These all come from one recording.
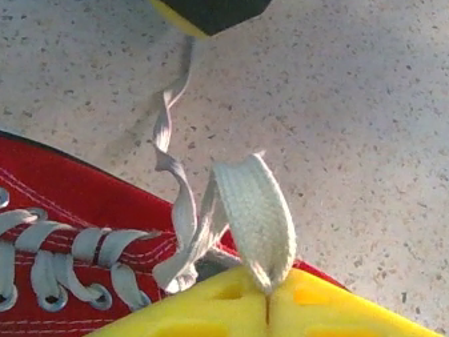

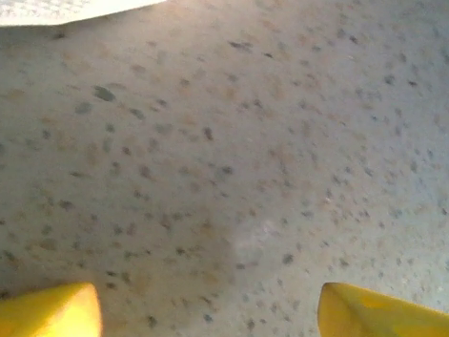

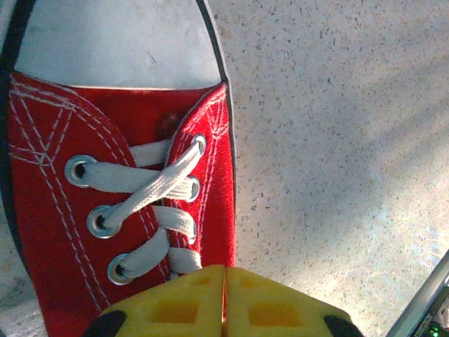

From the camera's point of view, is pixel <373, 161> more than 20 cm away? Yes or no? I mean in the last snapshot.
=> yes
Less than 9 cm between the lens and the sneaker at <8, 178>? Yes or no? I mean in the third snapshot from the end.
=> no
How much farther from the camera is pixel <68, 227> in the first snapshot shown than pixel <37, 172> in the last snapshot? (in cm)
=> 10.1 cm
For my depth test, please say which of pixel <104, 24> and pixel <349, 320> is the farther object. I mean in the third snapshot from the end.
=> pixel <104, 24>
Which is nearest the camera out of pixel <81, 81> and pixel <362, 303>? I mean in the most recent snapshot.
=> pixel <81, 81>
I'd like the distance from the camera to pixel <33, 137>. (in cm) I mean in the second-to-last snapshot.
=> 8.1 cm
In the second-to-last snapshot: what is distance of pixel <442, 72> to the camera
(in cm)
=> 14.4 cm
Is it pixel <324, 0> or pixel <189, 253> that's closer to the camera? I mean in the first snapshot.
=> pixel <189, 253>
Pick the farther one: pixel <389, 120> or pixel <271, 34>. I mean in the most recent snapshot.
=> pixel <389, 120>
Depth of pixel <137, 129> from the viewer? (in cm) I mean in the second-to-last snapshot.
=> 9.2 cm
